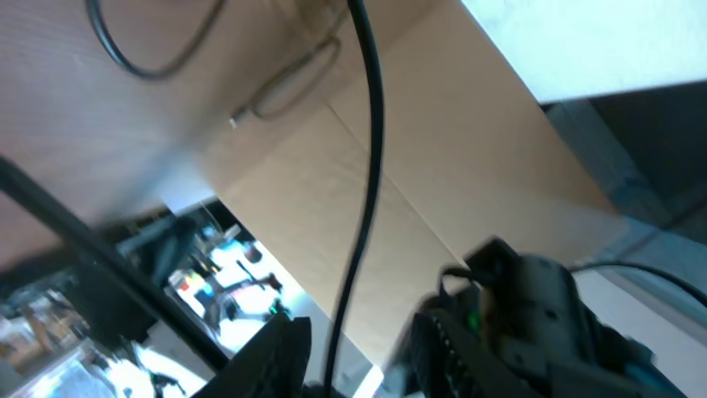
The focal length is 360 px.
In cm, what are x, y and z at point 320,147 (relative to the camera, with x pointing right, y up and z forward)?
(-9.5, 13.9, 96.2)

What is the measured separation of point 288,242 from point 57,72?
2.720ft

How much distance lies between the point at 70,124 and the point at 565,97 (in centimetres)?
86.8

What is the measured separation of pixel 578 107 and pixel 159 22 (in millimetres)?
1020

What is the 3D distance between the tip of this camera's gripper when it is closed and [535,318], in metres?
0.116

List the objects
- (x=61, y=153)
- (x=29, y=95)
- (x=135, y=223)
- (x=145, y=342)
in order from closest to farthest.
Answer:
(x=29, y=95) → (x=61, y=153) → (x=145, y=342) → (x=135, y=223)

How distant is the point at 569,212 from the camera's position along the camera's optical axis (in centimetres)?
94.8

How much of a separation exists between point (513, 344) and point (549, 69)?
799mm

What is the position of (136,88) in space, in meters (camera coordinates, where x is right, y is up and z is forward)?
(-0.165, 0.083, 0.266)

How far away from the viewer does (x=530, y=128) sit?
92.5 centimetres

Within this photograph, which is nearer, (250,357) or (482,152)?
(250,357)

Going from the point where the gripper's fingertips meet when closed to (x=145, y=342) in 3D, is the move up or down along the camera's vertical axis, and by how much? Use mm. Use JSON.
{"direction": "down", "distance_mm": 145}

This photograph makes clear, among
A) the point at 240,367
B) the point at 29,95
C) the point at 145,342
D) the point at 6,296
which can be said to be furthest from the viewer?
the point at 145,342

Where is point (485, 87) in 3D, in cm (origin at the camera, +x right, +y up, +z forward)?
(32.9, 28.5, 91.1)

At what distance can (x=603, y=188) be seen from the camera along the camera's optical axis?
3.194 feet

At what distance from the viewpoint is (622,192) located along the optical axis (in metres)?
0.976

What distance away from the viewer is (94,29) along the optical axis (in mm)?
191

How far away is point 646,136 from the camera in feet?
2.815

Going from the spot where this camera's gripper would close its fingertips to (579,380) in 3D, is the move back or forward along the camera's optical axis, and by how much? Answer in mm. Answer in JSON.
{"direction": "forward", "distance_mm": 22}

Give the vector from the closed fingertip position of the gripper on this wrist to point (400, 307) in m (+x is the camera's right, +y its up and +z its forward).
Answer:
(0.124, -0.270, 0.912)

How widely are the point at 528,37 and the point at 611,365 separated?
731 millimetres

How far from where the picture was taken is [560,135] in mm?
945

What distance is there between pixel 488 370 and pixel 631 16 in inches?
24.29

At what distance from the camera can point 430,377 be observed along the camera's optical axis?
89 millimetres

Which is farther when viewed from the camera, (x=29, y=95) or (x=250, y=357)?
(x=29, y=95)

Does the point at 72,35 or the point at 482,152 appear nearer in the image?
the point at 72,35

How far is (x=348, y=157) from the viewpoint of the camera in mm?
961
